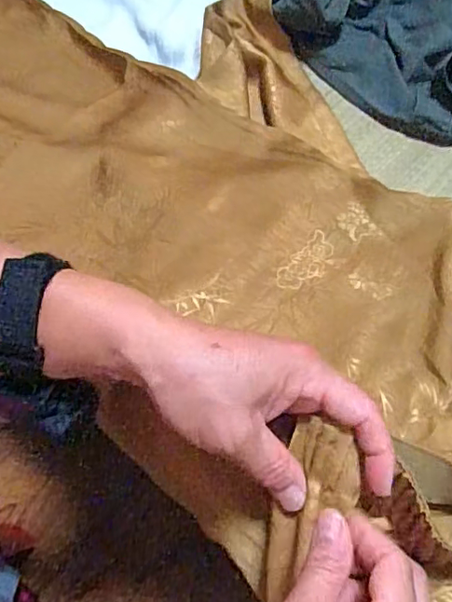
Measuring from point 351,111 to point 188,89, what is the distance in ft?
0.512

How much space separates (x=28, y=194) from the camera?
47.9 cm

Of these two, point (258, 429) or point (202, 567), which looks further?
point (202, 567)

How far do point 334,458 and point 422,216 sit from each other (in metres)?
0.190

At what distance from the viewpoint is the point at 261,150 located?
0.459 metres

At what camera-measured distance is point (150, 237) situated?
0.436 m

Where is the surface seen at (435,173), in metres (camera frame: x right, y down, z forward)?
(0.184, -0.112, 0.449)

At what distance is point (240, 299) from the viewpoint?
1.311ft

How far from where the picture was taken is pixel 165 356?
0.292 meters

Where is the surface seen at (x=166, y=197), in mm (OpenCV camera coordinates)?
(-47, -87, 444)

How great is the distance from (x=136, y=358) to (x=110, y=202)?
200 mm

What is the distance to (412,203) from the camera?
39.4 centimetres

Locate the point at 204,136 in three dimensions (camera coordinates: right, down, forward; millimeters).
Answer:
(-19, -149, 475)

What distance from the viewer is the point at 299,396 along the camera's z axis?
11.51 inches

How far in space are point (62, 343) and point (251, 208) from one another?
18.7 centimetres

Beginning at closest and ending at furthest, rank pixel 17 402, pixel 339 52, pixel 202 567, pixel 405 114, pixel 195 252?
pixel 195 252 → pixel 405 114 → pixel 339 52 → pixel 202 567 → pixel 17 402

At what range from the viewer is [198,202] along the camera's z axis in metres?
0.438

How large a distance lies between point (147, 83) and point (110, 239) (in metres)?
0.168

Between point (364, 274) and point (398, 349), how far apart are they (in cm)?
6.0

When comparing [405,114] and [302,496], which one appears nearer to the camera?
[302,496]

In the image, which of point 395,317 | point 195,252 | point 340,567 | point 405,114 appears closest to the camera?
point 340,567

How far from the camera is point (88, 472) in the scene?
34.67 inches

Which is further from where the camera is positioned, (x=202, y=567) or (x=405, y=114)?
(x=202, y=567)
